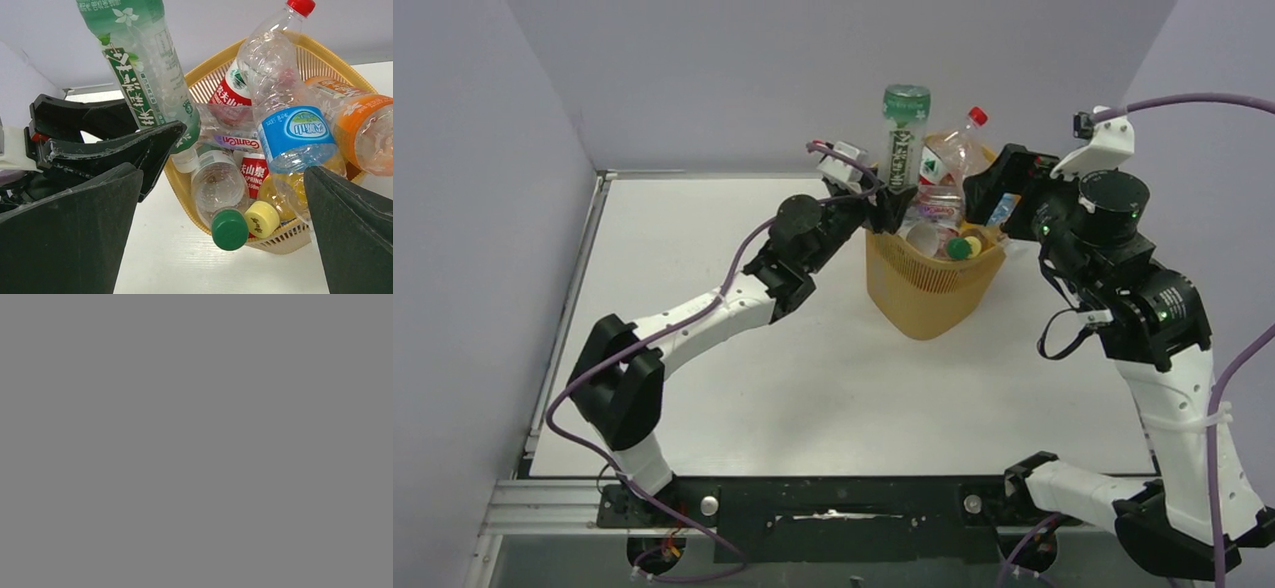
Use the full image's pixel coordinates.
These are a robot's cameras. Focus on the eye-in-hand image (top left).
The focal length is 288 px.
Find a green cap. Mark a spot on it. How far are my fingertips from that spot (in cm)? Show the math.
Where the fingertips would meet: at (220, 169), depth: about 14.9 cm
Green cap: at (229, 229), depth: about 24.4 cm
Forward = object depth - fingertip depth = 24.4 - 14.9 = 9.5 cm
Right of the fingertips: about 0.6 cm
Down from the fingertips: about 6.3 cm
Total distance = sqrt(forward^2 + right^2 + down^2) = sqrt(9.5^2 + 0.6^2 + 6.3^2) = 11.4 cm
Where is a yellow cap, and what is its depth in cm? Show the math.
Location: (261, 219)
Opposite edges: (249, 207), (272, 231)
Size in pixels = sqrt((272 - 249)^2 + (231 - 207)^2) = 33 px
True size: about 3.0 cm
Distance = focal length * true size / size in pixels = 288 * 3.0 / 33 = 26.2 cm
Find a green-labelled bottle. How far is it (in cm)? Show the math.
Location: (135, 55)
Opposite edges: (117, 83), (179, 60)
Size in pixels = sqrt((179 - 117)^2 + (83 - 60)^2) = 66 px
True size: about 5.8 cm
Distance = focal length * true size / size in pixels = 288 * 5.8 / 66 = 25.3 cm
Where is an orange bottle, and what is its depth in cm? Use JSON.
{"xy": [372, 124], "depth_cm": 21.8}
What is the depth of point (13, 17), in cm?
71.6
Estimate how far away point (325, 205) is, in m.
0.119
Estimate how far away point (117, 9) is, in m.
0.210
